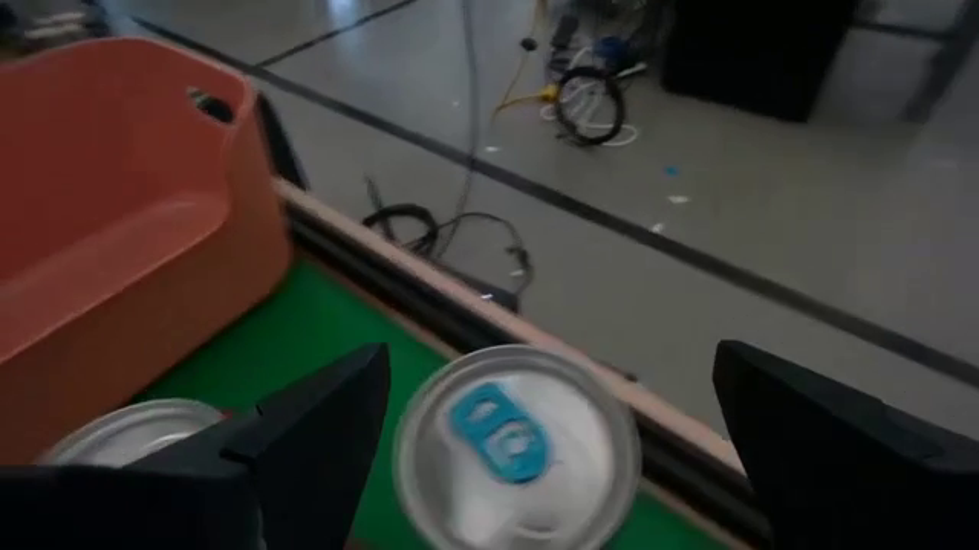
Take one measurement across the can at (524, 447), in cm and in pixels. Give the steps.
Physical size: about 5.4 cm
Opposite edges: (395, 447), (638, 447)
Size in the image = 638 - 395 = 243 px
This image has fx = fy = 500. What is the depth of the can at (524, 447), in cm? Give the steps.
Depth = focal length * physical size / size in the image = 500 * 5.4 / 243 = 11.1 cm
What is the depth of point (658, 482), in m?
0.23
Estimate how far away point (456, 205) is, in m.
1.70
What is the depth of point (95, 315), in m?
0.22
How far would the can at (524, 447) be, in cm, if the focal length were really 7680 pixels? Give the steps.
Depth = focal length * physical size / size in the image = 7680 * 5.4 / 243 = 170.7 cm
